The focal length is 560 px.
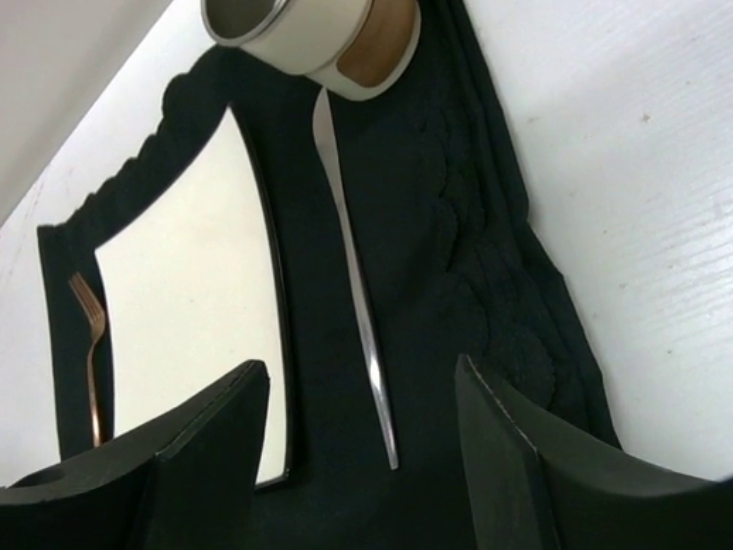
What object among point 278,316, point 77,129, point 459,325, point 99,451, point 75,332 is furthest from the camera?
point 77,129

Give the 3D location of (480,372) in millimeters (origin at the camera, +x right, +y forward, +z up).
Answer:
(26, 125, -22)

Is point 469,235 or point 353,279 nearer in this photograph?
point 469,235

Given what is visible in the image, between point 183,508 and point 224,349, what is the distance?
26.4cm

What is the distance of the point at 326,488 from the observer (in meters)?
0.270

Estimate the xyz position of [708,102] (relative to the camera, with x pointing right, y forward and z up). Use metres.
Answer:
(0.120, 0.194, 0.060)

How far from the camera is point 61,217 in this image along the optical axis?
59.5cm

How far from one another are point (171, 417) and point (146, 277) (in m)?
0.338

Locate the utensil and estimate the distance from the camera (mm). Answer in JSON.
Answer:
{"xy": [355, 280], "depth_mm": 278}

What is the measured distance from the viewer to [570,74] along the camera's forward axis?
0.755 feet

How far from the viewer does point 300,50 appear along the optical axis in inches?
9.57

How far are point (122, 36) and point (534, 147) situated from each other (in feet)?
1.496

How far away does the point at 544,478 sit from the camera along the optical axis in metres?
0.070

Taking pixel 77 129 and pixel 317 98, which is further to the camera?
pixel 77 129

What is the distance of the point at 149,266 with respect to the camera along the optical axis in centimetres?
41.5

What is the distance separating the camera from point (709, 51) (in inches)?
7.71

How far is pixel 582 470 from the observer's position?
7.2 centimetres

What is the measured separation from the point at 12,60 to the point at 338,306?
1.540 ft
